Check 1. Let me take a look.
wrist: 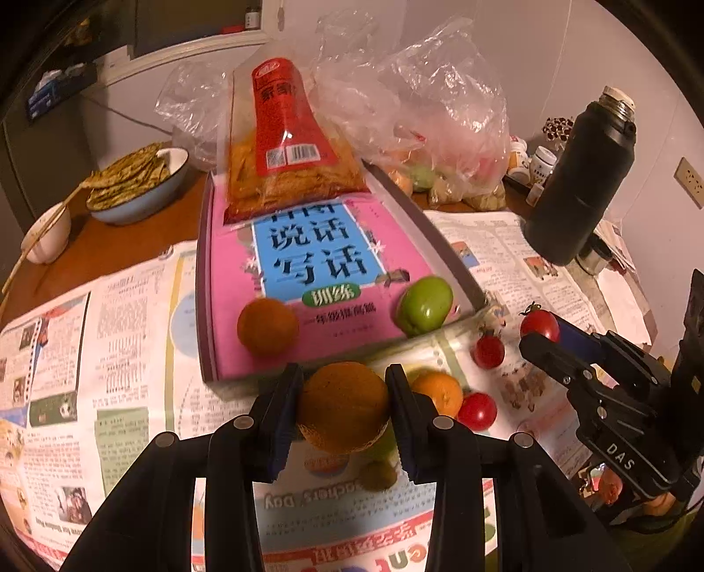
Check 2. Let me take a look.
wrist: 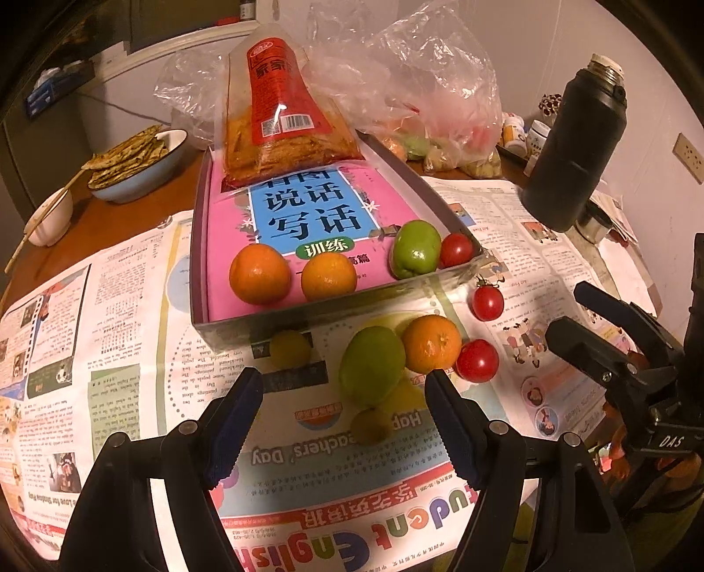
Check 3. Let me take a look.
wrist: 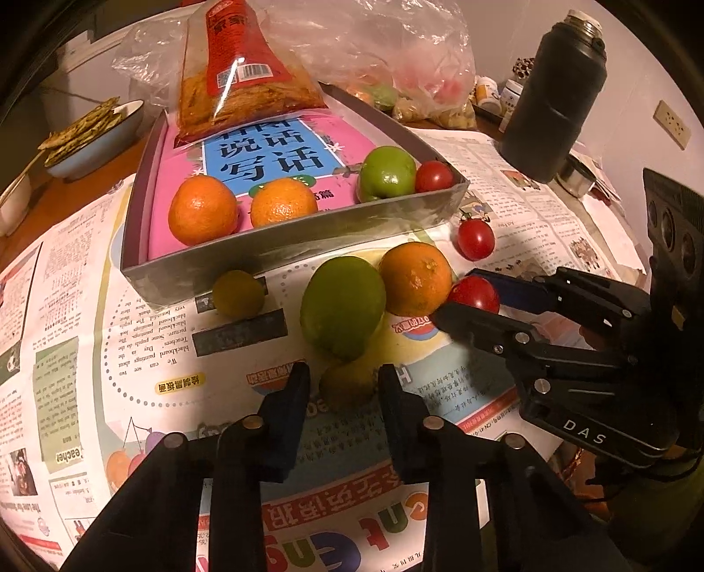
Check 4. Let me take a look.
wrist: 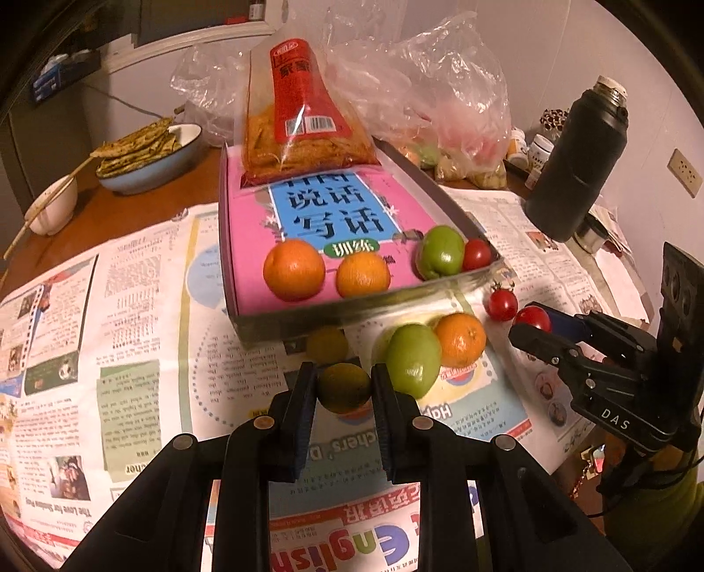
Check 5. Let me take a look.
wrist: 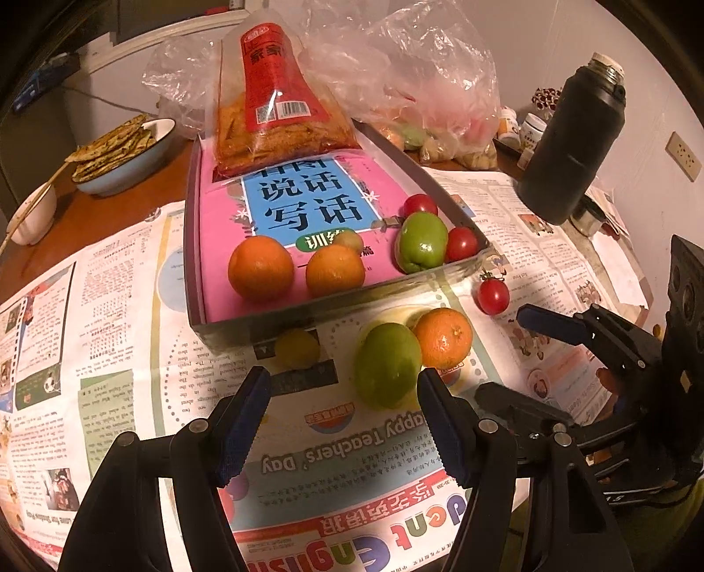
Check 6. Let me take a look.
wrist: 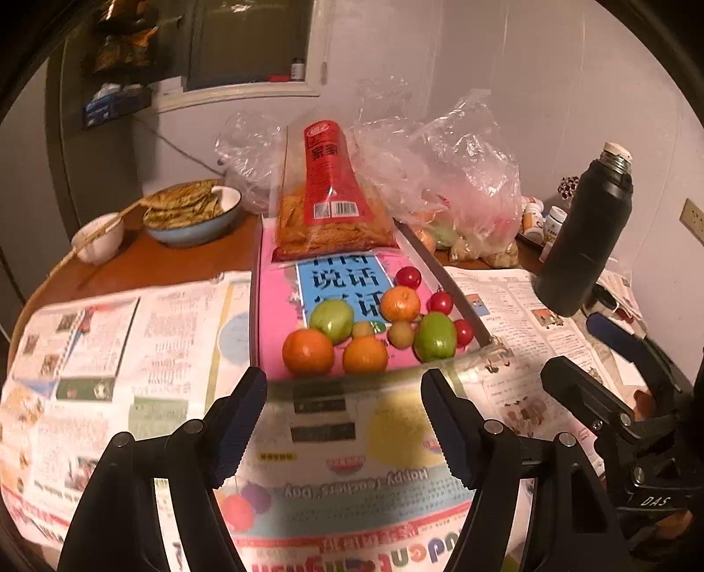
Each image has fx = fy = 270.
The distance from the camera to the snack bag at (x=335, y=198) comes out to 340 mm.
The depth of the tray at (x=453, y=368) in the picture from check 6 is 237 mm.
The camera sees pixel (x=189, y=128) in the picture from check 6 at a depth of 911 mm.
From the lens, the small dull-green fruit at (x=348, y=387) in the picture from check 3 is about 110 mm away.
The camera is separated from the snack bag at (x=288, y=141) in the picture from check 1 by 256 mm.
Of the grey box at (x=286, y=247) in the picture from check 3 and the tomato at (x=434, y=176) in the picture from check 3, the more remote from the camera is the tomato.
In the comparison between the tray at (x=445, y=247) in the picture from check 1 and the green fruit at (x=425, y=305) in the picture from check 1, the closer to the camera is the green fruit.
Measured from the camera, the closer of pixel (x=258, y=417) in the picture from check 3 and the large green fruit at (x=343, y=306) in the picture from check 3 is pixel (x=258, y=417) in the picture from check 3.
